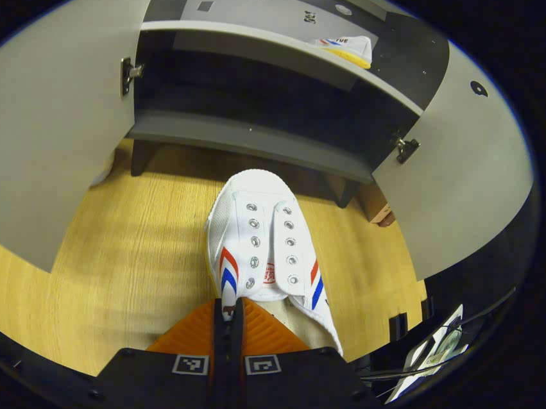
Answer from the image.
Euclidean distance the small brown box near (380, 209) to the open shoe cabinet near (252, 139) (cm):
40.6
the open shoe cabinet near (252, 139) depth (cm):
29.5
measured depth of the white shoe near (265, 245) (cm):
14.7
the spot at (339, 212) range from camera (cm):
50.9
distance camera to the spot at (226, 341) (cm):
7.2
nearest to cam (the spot at (209, 142)|the small brown box near (380, 209)):
spot at (209, 142)
point-to-point distance the spot at (367, 230)–the spot at (339, 212) (cm):
12.0
